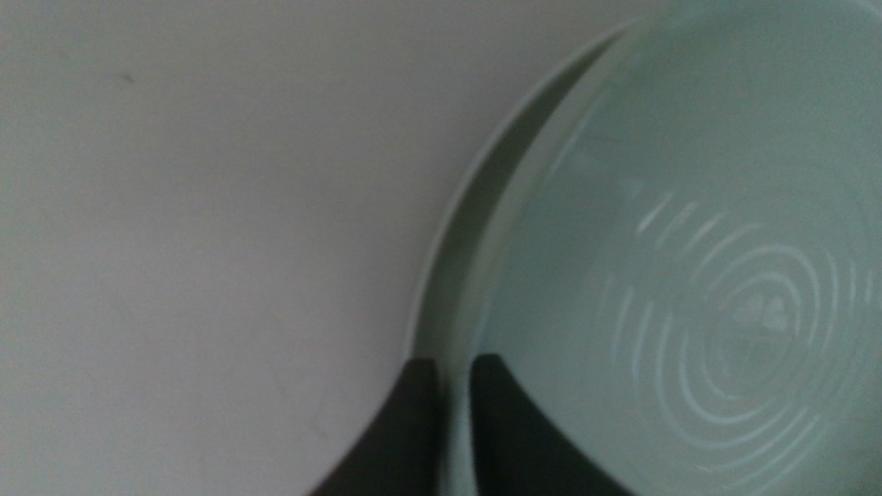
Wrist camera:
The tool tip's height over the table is 4.2cm.
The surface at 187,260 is 0.0cm above the table.
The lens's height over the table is 15.4cm.
